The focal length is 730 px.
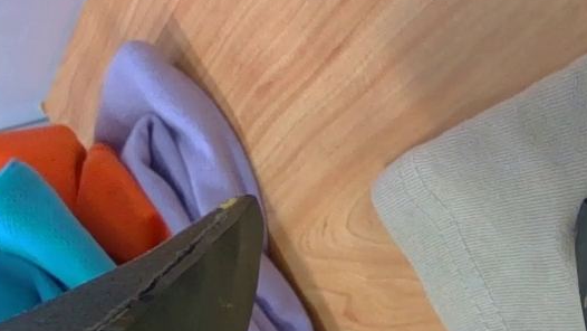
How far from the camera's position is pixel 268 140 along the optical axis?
24.4 centimetres

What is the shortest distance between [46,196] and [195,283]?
0.148 m

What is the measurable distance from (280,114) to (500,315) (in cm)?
9.4

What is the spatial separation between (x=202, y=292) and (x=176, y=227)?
5.41 inches

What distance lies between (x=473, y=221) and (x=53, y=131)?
18.0cm

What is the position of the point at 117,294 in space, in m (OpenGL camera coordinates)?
(-0.021, -0.016, -0.097)

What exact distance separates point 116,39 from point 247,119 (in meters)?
0.095

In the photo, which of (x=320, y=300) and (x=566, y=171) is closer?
(x=566, y=171)

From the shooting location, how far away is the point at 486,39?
154 millimetres

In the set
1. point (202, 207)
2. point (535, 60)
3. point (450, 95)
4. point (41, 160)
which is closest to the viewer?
point (535, 60)

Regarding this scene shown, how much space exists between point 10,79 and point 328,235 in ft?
0.723

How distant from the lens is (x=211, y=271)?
11.5cm

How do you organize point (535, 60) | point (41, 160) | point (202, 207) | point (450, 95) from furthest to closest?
point (41, 160) → point (202, 207) → point (450, 95) → point (535, 60)

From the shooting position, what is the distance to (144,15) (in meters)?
0.288

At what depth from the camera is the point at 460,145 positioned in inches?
6.73

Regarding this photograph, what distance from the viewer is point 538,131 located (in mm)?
150

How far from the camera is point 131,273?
0.105 meters

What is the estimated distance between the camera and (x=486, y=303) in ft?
0.593

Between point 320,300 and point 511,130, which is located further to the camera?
point 320,300

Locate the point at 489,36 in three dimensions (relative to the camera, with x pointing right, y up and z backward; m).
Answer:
(0.043, 0.028, -0.153)

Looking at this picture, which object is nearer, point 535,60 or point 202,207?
point 535,60

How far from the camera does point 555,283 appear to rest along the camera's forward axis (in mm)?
160

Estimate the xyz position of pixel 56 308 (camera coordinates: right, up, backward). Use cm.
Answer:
(-2.8, -1.7, -9.6)
